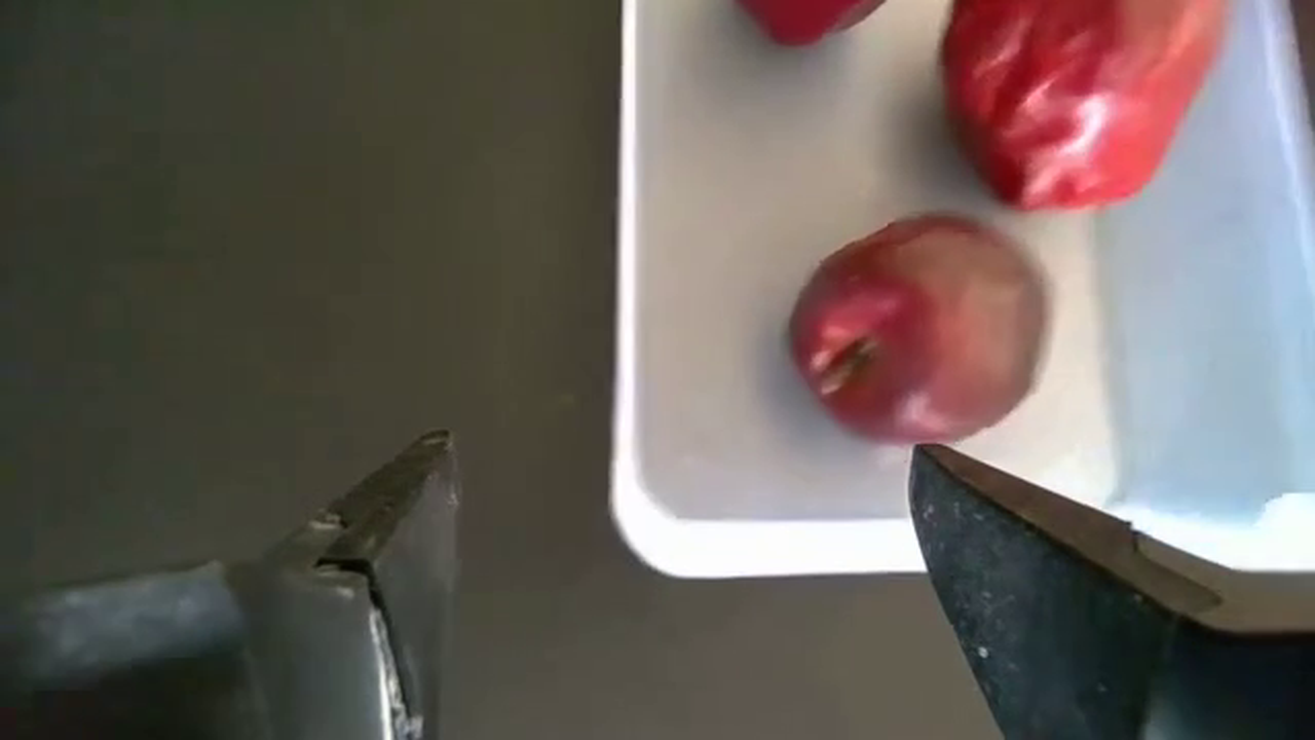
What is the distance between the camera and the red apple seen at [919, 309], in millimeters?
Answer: ~177 millimeters
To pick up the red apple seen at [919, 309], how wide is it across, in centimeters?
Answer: ~7.1 centimeters
